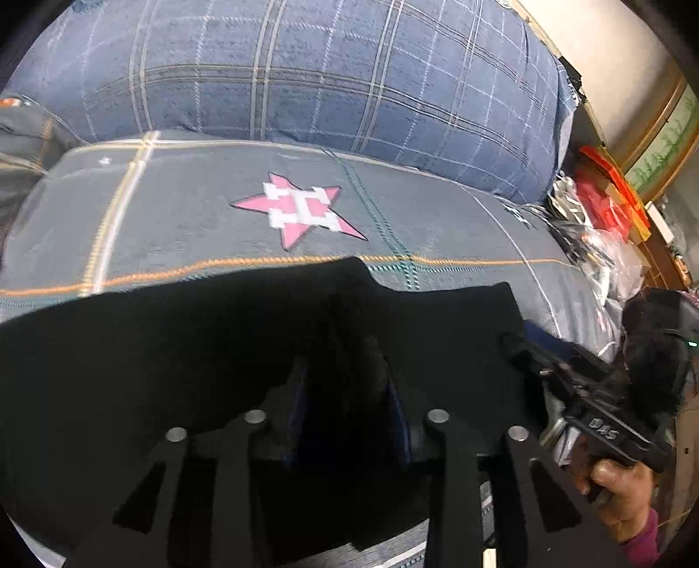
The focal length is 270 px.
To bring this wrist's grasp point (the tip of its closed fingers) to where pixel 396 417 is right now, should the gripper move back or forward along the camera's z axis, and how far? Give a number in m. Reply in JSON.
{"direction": "back", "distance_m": 0.047}

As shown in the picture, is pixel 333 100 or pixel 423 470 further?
pixel 333 100

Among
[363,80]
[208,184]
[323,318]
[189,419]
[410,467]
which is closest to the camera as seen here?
[410,467]

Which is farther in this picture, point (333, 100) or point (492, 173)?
point (492, 173)

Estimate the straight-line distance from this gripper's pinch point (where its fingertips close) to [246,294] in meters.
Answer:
0.067

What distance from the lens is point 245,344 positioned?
0.126m

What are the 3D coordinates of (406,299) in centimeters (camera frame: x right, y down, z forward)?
(3.8, 0.3, 17.2)

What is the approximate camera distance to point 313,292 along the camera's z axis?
154mm

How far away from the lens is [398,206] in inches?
10.52

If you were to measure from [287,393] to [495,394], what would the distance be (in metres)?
0.137

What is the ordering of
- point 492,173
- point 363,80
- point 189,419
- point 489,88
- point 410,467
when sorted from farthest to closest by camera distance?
point 492,173 → point 489,88 → point 363,80 → point 189,419 → point 410,467

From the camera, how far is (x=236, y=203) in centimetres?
19.2

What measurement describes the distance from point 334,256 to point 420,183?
0.716 ft

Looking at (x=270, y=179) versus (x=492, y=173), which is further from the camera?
(x=492, y=173)

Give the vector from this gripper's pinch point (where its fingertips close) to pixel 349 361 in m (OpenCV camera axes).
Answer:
(0.001, -0.002, -0.001)

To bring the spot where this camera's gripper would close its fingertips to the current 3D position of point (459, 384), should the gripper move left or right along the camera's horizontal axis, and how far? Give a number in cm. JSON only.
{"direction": "right", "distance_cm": 6.7}

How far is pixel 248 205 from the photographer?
194 millimetres

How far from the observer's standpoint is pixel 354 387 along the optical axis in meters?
0.121

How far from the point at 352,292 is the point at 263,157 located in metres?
0.190

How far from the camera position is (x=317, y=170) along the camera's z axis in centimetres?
25.9

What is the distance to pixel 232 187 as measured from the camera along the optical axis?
0.663ft

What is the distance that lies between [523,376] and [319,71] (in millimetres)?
388

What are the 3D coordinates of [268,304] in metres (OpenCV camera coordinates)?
(-0.044, 0.005, 0.142)

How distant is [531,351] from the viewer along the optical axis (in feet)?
0.480

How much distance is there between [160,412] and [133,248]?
0.379 ft

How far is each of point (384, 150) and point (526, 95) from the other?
14.94 inches

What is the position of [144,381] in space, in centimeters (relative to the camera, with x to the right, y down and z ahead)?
(-9.6, 4.1, 9.6)
